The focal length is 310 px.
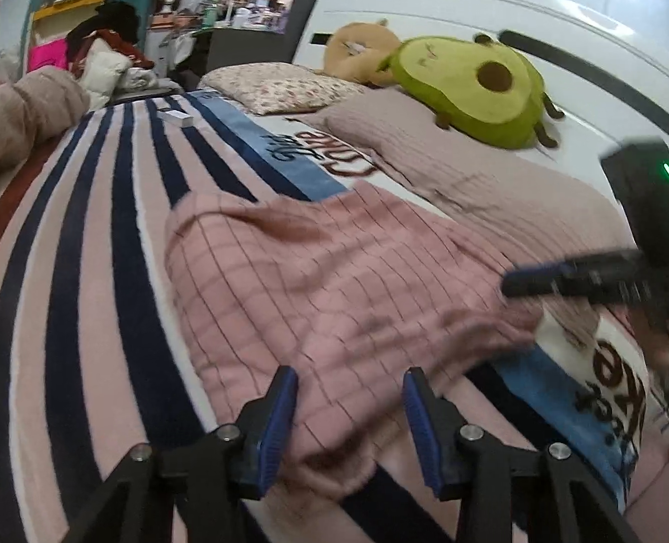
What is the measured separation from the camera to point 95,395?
0.429ft

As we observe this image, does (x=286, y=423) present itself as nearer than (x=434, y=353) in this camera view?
Yes

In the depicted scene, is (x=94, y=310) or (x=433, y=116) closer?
(x=94, y=310)

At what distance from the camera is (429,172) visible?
0.430 metres

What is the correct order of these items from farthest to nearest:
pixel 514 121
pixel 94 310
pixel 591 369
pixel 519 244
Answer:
pixel 514 121 > pixel 519 244 > pixel 591 369 > pixel 94 310

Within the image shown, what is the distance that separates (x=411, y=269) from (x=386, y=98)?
21.61 inches

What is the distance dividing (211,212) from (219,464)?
0.152 metres

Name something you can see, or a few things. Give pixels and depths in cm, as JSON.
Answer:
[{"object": "green avocado plush cushion", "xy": [477, 89], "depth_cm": 50.7}, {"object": "navy-and-pink striped blanket", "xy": [103, 239], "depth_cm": 24.3}]

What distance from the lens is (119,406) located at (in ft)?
0.432

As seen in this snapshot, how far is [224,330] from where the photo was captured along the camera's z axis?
0.449 feet

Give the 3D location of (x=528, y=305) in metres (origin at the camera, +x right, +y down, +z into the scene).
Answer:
(0.159, 0.026, 0.215)

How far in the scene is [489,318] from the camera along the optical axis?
197 mm

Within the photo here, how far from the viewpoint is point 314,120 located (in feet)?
2.068

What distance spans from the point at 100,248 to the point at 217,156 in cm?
25.9

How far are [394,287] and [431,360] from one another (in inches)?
2.01

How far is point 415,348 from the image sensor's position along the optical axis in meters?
0.154

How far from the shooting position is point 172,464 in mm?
62

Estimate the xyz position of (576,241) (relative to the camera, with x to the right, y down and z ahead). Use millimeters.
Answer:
(286, -42, 281)
